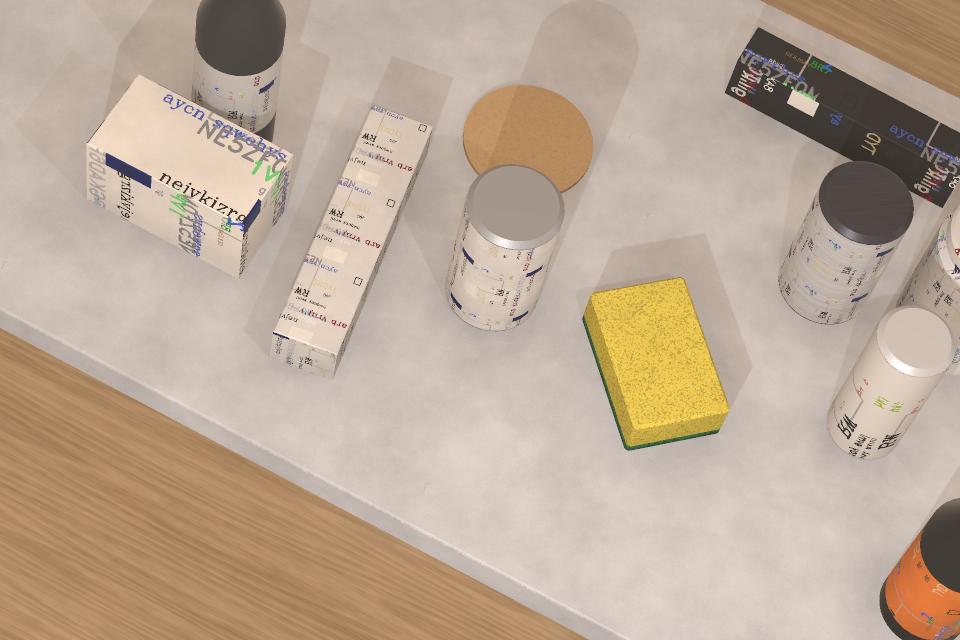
<question>What distance is the point at [254, 635] from the camera at?
A) 6.82 m
B) 11.41 m
C) 2.44 m
D) 4.08 m</question>
<answer>C</answer>
<question>Can you tell how far the box at [188, 175] is from the camera?
A) 1.65 m
B) 0.93 m
C) 2.94 m
D) 5.22 m</question>
<answer>A</answer>
<question>What distance separates the point at [508, 170] from the camera?
A) 0.97 m
B) 1.63 m</question>
<answer>B</answer>
<question>The coaster at [529, 134] is how far from the camera?
A) 3.39 m
B) 1.79 m</question>
<answer>B</answer>
<question>Quick one: depth of the can at [503, 246]?
A) 1.61 m
B) 0.81 m</question>
<answer>A</answer>
<question>How far does the camera sit from the point at [202, 196]?
A) 0.92 m
B) 1.65 m
C) 2.96 m
D) 0.51 m</question>
<answer>B</answer>
<question>How much distance separates the camera from the point at [776, 111]?
A) 2.90 m
B) 7.38 m
C) 1.82 m
D) 4.63 m</question>
<answer>C</answer>
<question>Give me the range from the camera to the point at [163, 150].
A) 1.66 m
B) 0.81 m</question>
<answer>A</answer>
